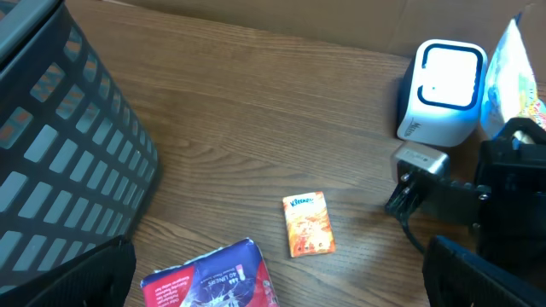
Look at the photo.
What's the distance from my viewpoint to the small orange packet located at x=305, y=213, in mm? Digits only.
343
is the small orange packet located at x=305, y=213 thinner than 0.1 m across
Yep
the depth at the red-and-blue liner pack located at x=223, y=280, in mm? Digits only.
292
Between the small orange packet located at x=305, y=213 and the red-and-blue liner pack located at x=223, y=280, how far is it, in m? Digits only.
0.12
